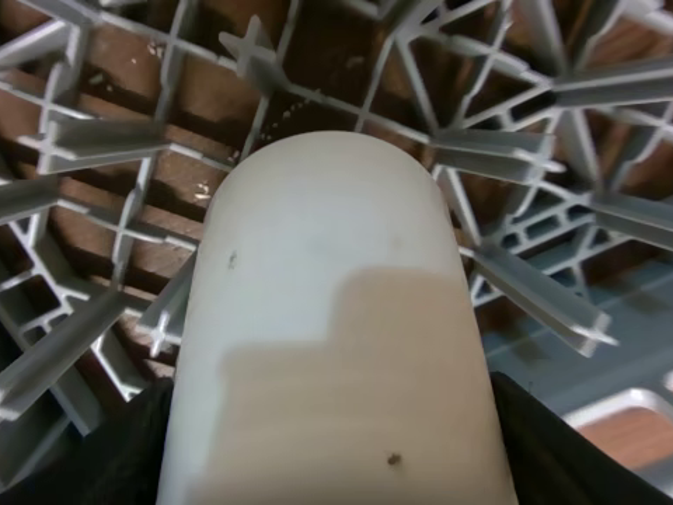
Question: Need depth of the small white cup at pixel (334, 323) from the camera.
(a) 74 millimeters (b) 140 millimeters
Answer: (a) 74 millimeters

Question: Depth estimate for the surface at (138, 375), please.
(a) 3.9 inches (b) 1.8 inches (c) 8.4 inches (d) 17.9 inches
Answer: (c) 8.4 inches

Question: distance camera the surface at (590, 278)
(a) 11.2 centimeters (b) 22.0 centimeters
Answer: (b) 22.0 centimeters

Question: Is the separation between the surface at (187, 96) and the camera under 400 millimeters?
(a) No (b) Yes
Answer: (b) Yes

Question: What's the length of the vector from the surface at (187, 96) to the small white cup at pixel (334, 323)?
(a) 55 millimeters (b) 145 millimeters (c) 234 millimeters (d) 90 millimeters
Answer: (b) 145 millimeters

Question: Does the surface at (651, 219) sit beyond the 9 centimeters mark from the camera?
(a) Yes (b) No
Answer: (a) Yes

